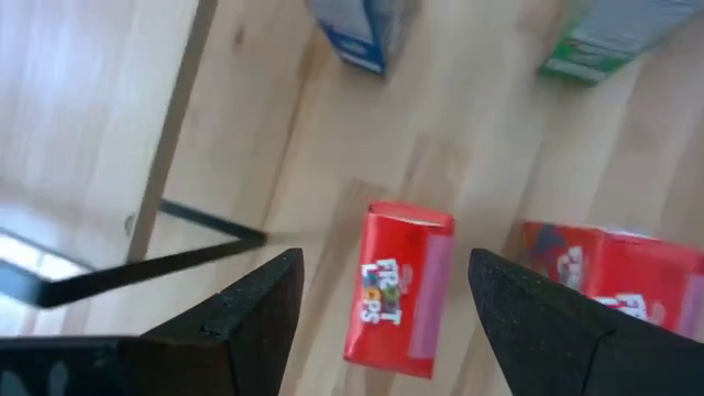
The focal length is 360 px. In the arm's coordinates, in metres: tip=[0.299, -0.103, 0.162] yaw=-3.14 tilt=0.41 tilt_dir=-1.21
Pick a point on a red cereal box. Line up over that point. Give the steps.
Red cereal box: pixel (407, 234)
Where the gripper would land: (394, 249)
Offset right in the picture ≈ 0.005 m
Offset up in the picture ≈ 0.006 m
Picture right, in the arm's axes = (cos(yaw), sin(yaw)) = (cos(-3.14), sin(-3.14)) = (-1.000, -0.002)
Picture up, in the arm's axes = (-sin(yaw), cos(yaw)) = (0.002, -1.000)
Move = offset right × picture right + offset up × picture up = 0.005 × (-1.000, -0.002) + 0.006 × (0.002, -1.000) = (-0.005, -0.006) m
New position = tip + move = (0.299, -0.103) + (-0.005, -0.006) = (0.294, -0.109) m
Length of the move = √((-0.005)² + (-0.006)²) = 0.008 m
Lined up to begin with (within 0.02 m)? 0.008 < 0.02, so yes
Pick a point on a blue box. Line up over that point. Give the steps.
Blue box: pixel (365, 25)
Where the gripper would land: (394, 249)
Offset right in the picture ≈ -0.017 m
Offset up in the picture ≈ 0.118 m
Picture right, in the arm's axes = (cos(yaw), sin(yaw)) = (cos(-3.14), sin(-3.14)) = (-1.000, -0.002)
Picture up, in the arm's axes = (-sin(yaw), cos(yaw)) = (0.002, -1.000)
Move = offset right × picture right + offset up × picture up = -0.017 × (-1.000, -0.002) + 0.118 × (0.002, -1.000) = (0.017, -0.118) m
New position = tip + move = (0.299, -0.103) + (0.017, -0.118) = (0.316, -0.221) m
Length of the move = √(0.017² + (-0.118)²) = 0.119 m
Lined up to begin with (within 0.02 m)? 0.119 ≥ 0.02, so no
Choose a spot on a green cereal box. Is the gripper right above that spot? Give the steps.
Green cereal box: pixel (617, 28)
Where the gripper would land: (394, 249)
Offset right in the picture ≈ 0.111 m
Offset up in the picture ≈ 0.109 m
Picture right, in the arm's axes = (cos(yaw), sin(yaw)) = (cos(-3.14), sin(-3.14)) = (-1.000, -0.002)
Picture up, in the arm's axes = (-sin(yaw), cos(yaw)) = (0.002, -1.000)
Move = offset right × picture right + offset up × picture up = 0.111 × (-1.000, -0.002) + 0.109 × (0.002, -1.000) = (-0.111, -0.109) m
New position = tip + move = (0.299, -0.103) + (-0.111, -0.109) = (0.188, -0.212) m
Length of the move = √((-0.111)² + (-0.109)²) = 0.156 m
Lined up (within 0.02 m)? 0.156 ≥ 0.02, so no
